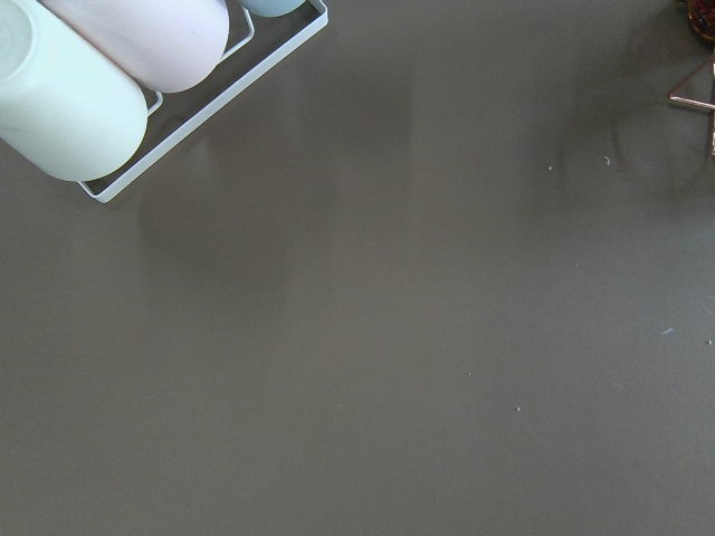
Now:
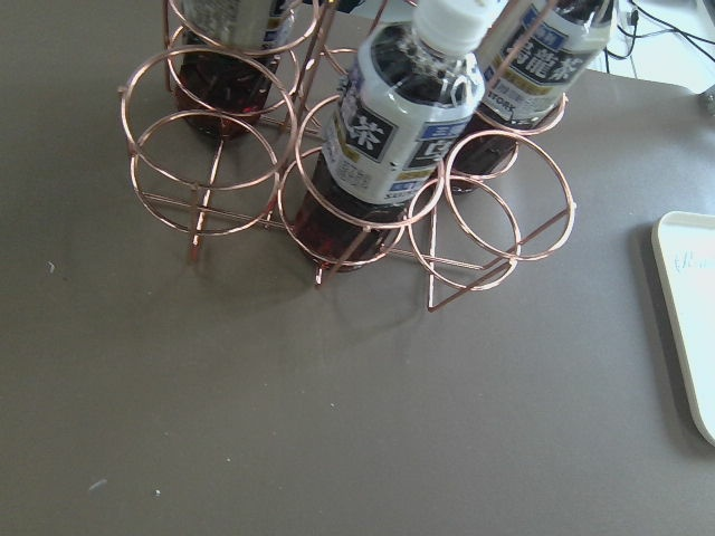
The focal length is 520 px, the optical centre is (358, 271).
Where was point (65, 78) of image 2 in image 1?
out of view
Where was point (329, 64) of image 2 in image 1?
out of view
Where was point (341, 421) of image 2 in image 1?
out of view
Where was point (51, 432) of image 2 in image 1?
[628, 290]
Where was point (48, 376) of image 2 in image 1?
[619, 248]
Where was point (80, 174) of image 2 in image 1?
[615, 82]
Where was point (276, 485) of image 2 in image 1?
out of view
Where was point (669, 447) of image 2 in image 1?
out of view
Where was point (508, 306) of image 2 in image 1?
out of view
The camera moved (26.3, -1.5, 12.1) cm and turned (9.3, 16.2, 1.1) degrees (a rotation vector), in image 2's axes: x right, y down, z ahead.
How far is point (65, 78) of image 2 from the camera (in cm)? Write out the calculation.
In image 1: out of view, so can't triangulate
Depth ≈ 36.8 cm
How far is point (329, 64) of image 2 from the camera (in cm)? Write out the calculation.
In image 1: out of view, so can't triangulate
Depth ≈ 44.3 cm
